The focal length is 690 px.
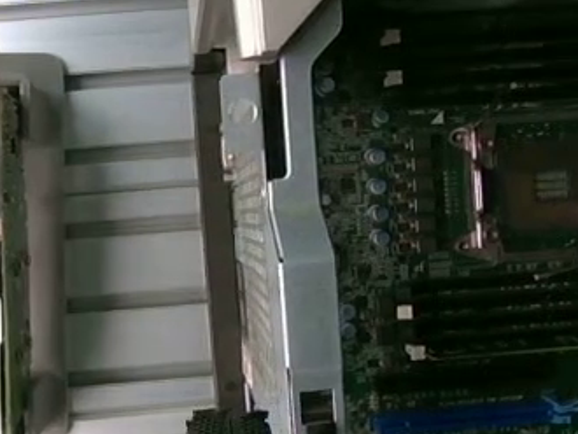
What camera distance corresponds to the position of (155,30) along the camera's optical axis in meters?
0.364

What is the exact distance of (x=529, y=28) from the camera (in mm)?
373

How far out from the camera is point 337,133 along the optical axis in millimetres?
359

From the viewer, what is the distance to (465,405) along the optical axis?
14.56 inches

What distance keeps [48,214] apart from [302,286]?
0.196m

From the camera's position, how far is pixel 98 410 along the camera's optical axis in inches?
14.11

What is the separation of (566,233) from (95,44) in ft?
0.870

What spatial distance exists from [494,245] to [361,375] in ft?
0.312

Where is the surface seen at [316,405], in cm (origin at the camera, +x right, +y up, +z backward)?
(0.8, -5.6, -20.7)

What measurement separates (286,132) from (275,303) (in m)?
0.054

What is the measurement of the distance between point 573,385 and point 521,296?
0.056 meters

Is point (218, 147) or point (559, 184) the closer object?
point (218, 147)

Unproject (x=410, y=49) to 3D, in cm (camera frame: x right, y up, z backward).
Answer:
(6.0, 8.4, -35.8)

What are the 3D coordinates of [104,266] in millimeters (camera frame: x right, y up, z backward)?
(-99, -27, -359)

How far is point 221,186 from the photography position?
351 mm

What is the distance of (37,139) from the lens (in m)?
0.336

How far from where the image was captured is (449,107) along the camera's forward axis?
368 millimetres

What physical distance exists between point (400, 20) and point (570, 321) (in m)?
0.177

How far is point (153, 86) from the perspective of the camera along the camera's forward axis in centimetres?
36.4
